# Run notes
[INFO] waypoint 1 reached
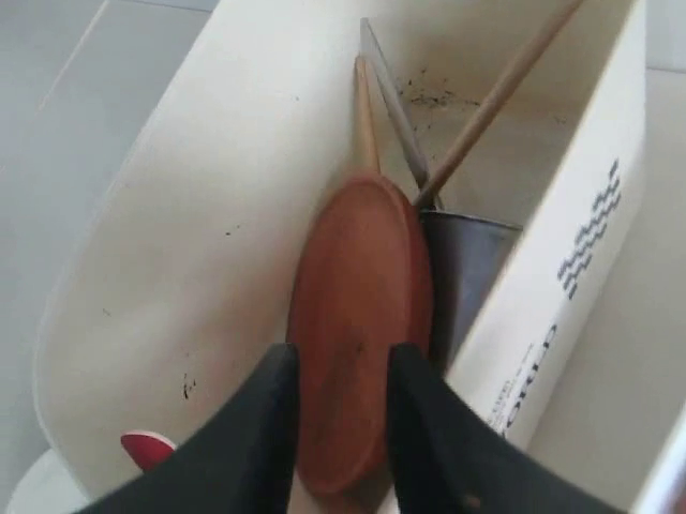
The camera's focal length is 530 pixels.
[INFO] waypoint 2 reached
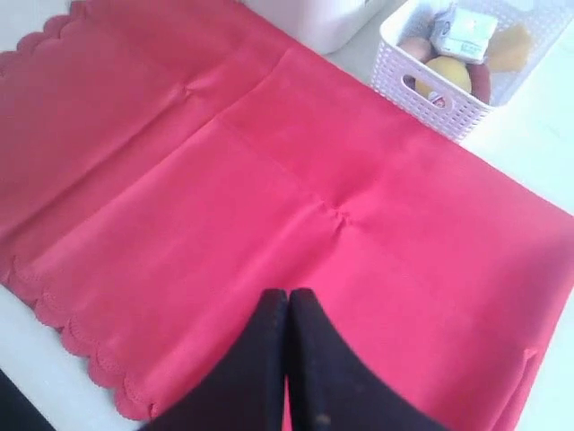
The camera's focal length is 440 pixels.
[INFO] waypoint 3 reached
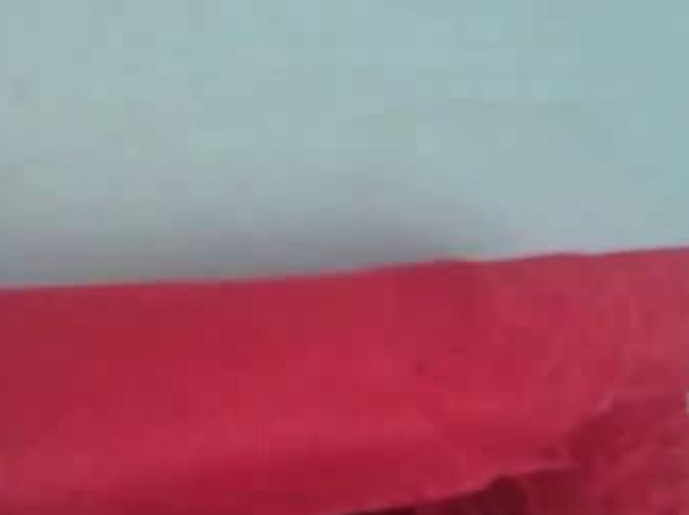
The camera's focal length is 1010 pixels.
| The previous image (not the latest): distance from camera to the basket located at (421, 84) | 0.46 m |
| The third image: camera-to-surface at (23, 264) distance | 0.11 m |
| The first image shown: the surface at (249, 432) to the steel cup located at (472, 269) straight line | 0.14 m |
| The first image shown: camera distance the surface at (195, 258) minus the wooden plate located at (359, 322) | 0.04 m |
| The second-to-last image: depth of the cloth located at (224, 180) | 0.45 m |
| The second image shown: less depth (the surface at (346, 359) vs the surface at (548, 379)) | the surface at (346, 359) |
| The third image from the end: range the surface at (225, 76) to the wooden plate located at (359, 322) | 0.13 m |
